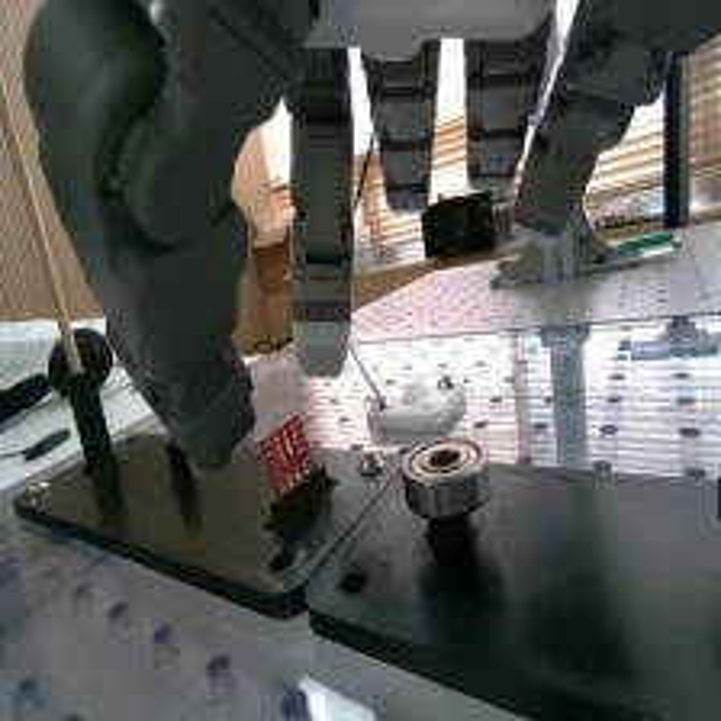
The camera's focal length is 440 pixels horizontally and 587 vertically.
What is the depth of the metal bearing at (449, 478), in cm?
11.1
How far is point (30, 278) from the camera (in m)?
2.104
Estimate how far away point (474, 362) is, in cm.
27.4
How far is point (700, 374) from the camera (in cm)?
18.7
